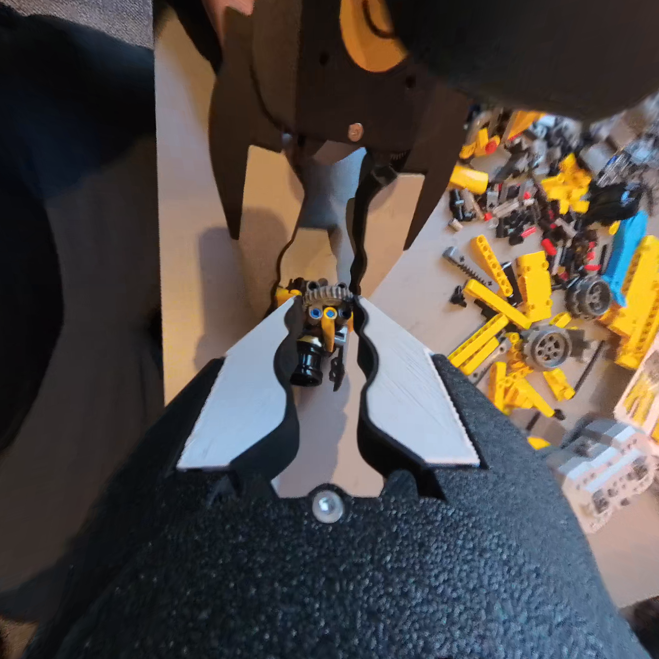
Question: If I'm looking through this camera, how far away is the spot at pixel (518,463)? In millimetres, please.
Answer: about 63 mm

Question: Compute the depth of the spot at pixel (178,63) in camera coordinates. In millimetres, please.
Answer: about 165 mm

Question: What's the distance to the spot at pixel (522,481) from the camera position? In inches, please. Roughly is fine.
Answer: about 2 in

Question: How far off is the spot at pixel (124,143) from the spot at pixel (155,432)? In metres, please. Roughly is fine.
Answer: about 0.29 m

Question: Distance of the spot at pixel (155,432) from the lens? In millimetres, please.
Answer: about 69 mm

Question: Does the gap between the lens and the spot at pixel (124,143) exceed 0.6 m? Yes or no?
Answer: no

